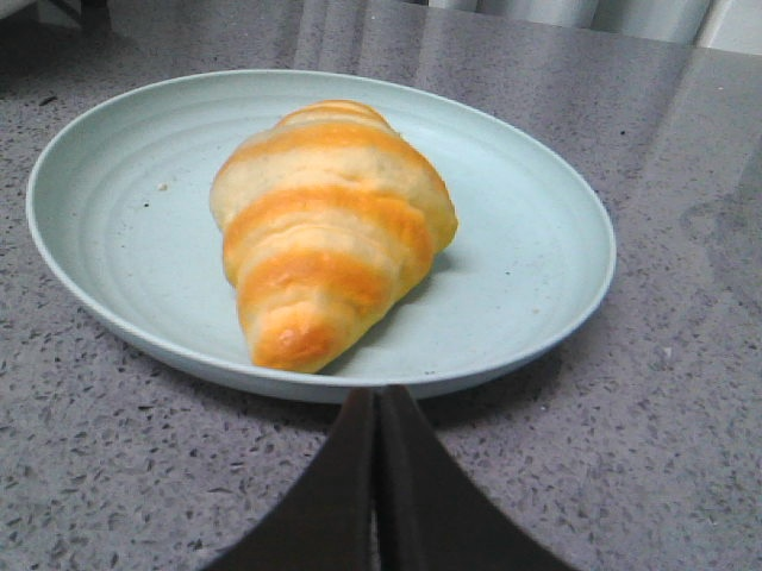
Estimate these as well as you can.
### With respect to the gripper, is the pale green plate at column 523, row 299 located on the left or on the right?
Right.

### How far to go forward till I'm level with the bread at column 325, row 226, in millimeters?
65 millimeters.

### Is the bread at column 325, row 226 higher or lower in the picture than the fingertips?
Higher.

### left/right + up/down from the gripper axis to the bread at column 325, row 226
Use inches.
0.7 inches to the left and 1.0 inches up.

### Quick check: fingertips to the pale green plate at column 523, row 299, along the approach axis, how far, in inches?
3.7 inches.

